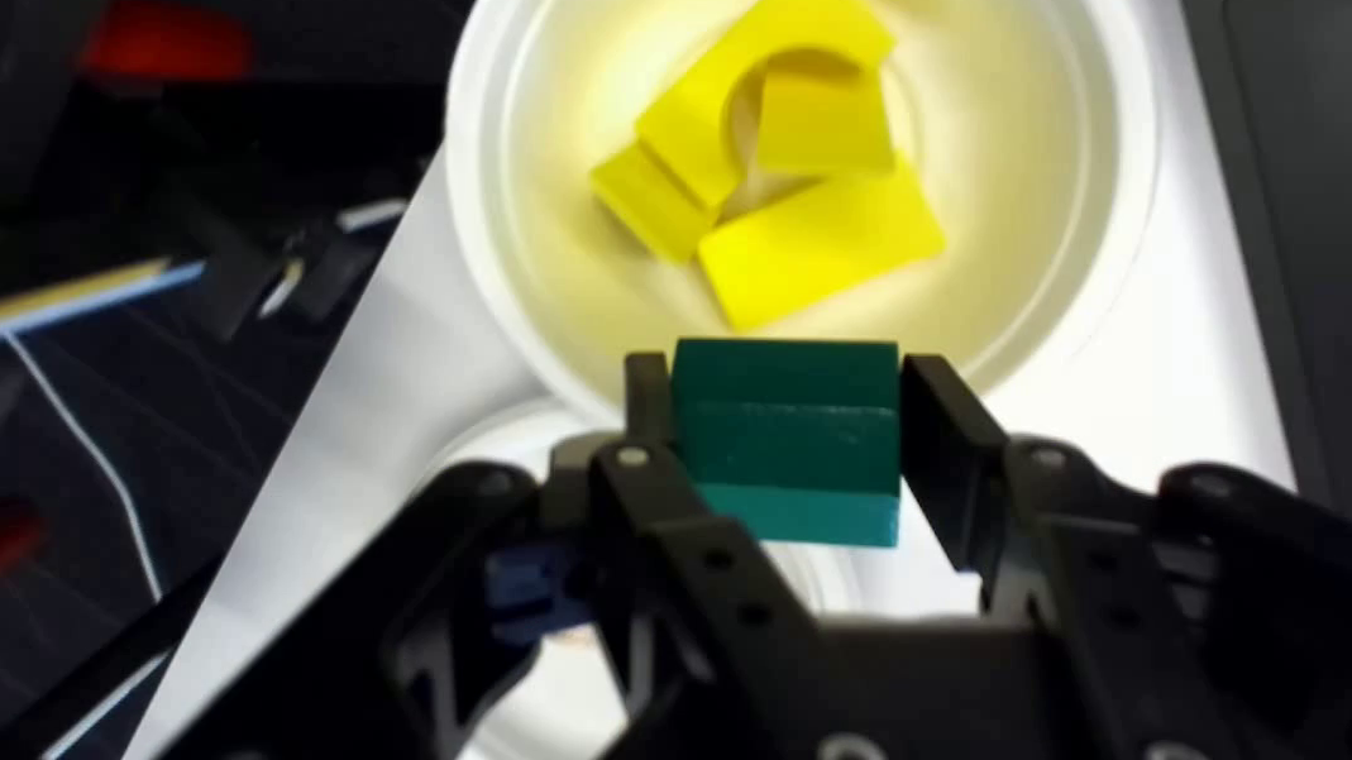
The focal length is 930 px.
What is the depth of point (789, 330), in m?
0.259
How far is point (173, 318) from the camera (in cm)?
113.7
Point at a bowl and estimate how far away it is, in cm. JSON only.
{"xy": [486, 104], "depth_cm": 21.8}
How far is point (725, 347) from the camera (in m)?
0.175
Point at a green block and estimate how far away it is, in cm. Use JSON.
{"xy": [787, 433], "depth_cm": 16.5}
